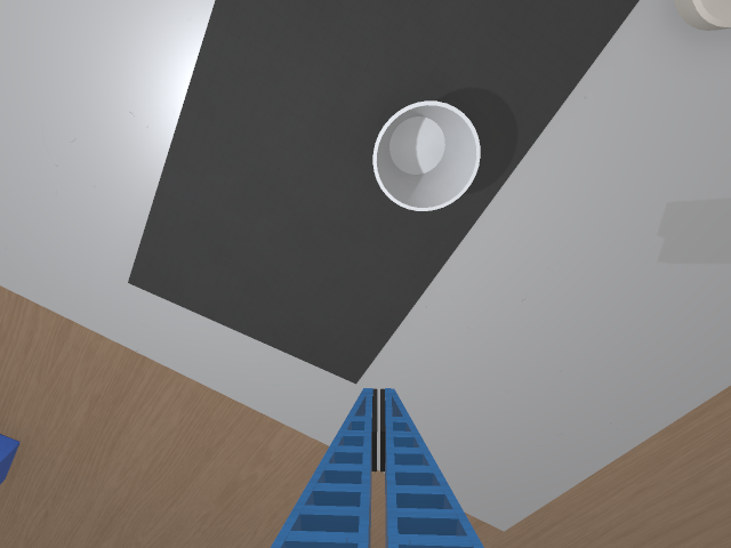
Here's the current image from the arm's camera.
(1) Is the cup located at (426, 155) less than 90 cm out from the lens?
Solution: Yes.
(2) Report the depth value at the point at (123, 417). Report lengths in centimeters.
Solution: 143.3 cm from the camera.
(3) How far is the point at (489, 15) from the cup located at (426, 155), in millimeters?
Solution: That's roughly 125 mm.
